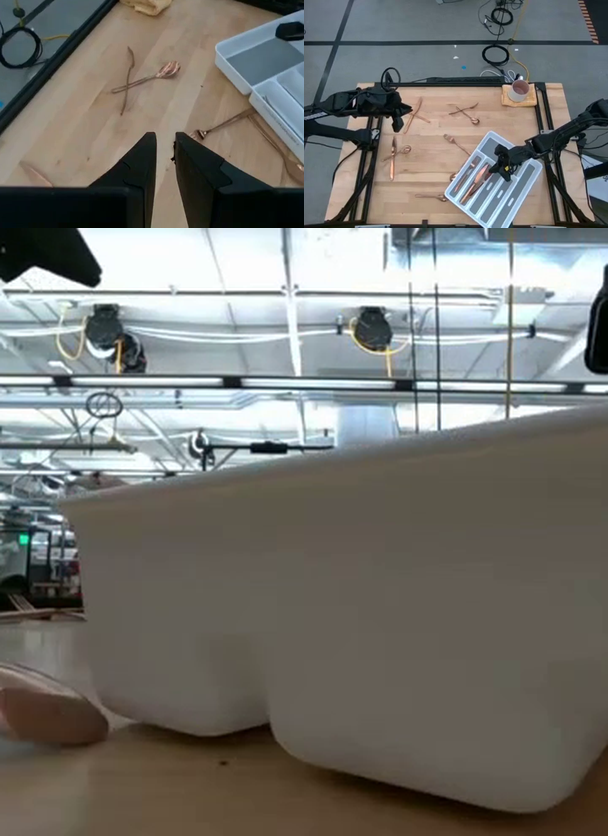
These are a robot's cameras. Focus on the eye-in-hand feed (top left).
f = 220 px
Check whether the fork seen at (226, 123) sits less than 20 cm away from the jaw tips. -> Nope.
